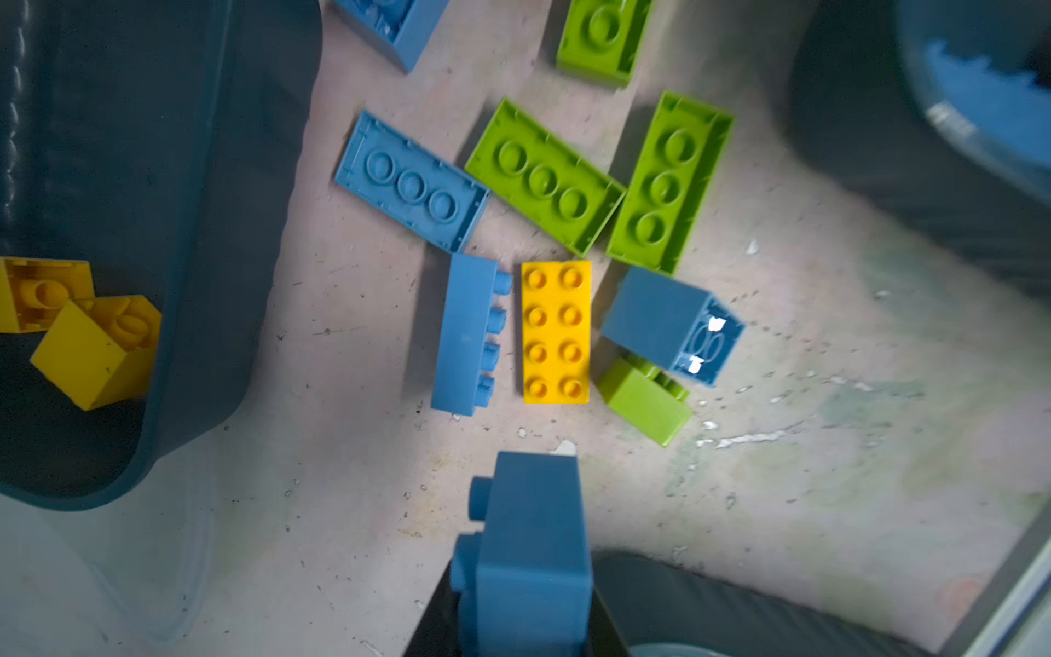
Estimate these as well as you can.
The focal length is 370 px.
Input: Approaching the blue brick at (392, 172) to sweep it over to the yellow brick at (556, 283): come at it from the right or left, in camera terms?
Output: left
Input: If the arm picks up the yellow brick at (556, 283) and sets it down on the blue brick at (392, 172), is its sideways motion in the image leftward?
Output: yes
